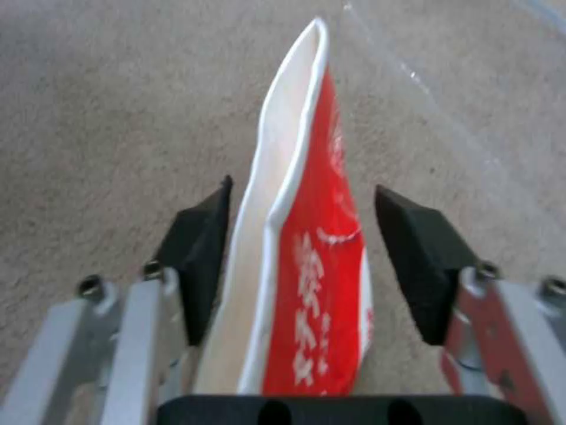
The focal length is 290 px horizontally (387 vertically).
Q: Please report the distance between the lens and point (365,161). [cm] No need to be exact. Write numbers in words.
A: twenty-two centimetres
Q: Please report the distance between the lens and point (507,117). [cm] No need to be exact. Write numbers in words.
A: twenty-seven centimetres
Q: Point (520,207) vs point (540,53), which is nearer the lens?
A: point (520,207)
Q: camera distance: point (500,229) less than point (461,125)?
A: yep
